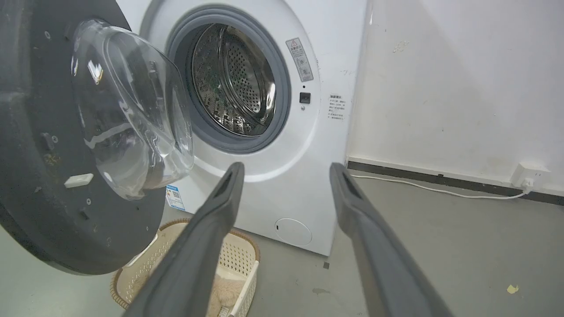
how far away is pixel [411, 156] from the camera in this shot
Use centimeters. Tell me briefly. Looking through the camera, pixel [411, 156] is about 92.5 cm away.
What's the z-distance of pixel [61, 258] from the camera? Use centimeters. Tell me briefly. The depth of pixel [61, 258] is 21.0 cm.
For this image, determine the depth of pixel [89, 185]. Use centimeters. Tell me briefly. The camera is separated from pixel [89, 185] by 23.0 cm.
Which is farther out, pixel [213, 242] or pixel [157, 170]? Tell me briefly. In this photo, of pixel [213, 242] and pixel [157, 170], the more distant one is pixel [157, 170].
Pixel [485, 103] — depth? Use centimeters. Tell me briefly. In this image, the depth of pixel [485, 103] is roughly 74.3 cm.
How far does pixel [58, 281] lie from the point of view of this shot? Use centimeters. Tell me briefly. Pixel [58, 281] lies at roughly 58.5 cm from the camera.
